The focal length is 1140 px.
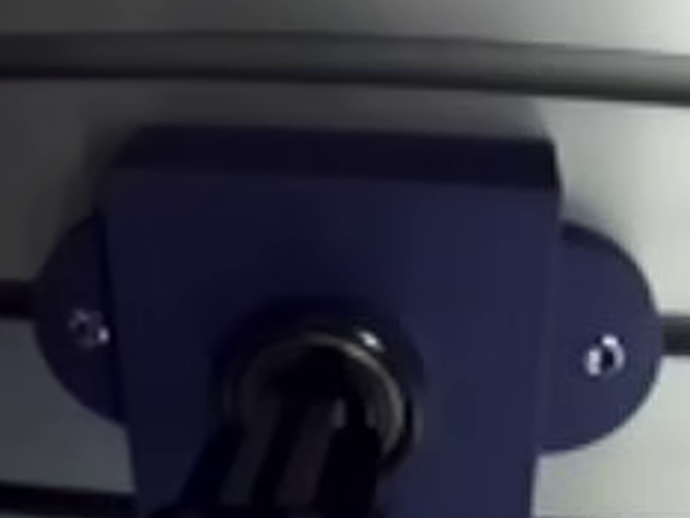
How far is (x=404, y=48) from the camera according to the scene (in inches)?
7.84

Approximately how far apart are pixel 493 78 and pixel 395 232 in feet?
0.122

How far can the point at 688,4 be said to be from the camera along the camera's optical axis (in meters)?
0.184

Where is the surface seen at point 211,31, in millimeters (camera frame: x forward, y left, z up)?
(198, 24, 40)

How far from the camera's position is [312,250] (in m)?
0.185

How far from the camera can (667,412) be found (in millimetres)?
218

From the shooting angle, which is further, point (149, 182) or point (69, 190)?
point (69, 190)

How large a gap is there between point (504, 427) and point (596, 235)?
3.8 centimetres

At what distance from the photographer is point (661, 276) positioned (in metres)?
0.206

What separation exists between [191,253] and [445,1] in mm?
60

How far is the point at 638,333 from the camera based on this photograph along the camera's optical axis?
0.199m

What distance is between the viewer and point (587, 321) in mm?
200

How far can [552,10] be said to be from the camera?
7.39 inches

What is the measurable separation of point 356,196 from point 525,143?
3.3cm

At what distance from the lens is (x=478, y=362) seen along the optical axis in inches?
7.46

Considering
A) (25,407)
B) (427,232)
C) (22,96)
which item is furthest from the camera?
(25,407)

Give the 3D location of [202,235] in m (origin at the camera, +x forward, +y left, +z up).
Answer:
(0.186, 0.023, 0.004)

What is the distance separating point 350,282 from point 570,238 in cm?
4.0

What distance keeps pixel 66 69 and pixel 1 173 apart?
24 millimetres

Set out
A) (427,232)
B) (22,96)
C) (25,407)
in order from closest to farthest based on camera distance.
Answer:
(427,232), (22,96), (25,407)

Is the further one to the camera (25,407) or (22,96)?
(25,407)

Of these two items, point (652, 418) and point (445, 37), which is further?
point (652, 418)

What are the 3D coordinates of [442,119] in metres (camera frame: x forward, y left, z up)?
(0.198, -0.017, 0.024)
